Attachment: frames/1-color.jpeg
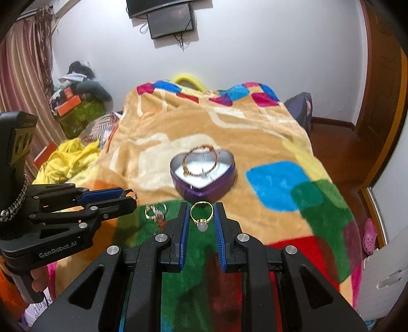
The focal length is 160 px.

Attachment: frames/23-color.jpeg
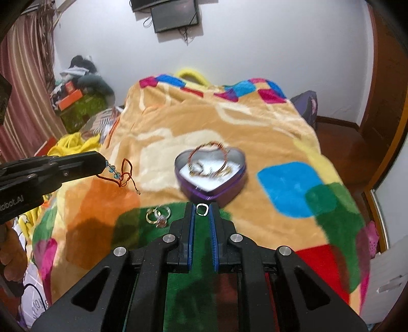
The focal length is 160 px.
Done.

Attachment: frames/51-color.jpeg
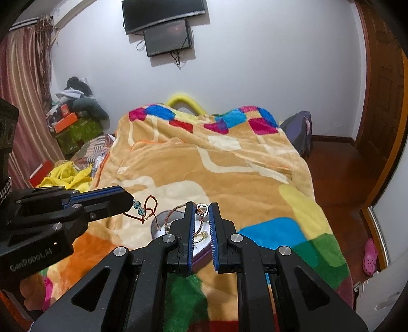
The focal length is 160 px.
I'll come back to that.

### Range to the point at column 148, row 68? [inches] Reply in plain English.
The camera sees the point at column 148, row 68 at a depth of 47.6 inches.

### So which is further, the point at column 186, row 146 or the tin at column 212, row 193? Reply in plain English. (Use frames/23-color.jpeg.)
Of the point at column 186, row 146 and the tin at column 212, row 193, the one farther from the camera is the point at column 186, row 146.

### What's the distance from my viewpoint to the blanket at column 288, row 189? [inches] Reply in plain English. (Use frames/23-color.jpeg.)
The distance between the lens and the blanket at column 288, row 189 is 7.4 inches.

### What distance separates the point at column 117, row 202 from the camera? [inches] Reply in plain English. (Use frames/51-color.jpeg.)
As far as I can tell, the point at column 117, row 202 is 4.4 inches from the camera.

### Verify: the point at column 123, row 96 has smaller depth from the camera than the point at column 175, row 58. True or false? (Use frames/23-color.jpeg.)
false

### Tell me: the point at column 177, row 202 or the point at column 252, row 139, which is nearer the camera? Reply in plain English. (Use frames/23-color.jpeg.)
When the point at column 177, row 202 and the point at column 252, row 139 are compared by distance to the camera, the closer is the point at column 177, row 202.

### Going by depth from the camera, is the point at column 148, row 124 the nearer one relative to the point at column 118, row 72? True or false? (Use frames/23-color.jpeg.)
true

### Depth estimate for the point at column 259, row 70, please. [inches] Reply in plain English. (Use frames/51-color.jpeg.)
From where the picture was taken, the point at column 259, row 70 is about 43.5 inches away.

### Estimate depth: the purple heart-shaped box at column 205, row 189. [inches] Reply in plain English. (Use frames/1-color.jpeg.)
The camera sees the purple heart-shaped box at column 205, row 189 at a depth of 7.6 inches.

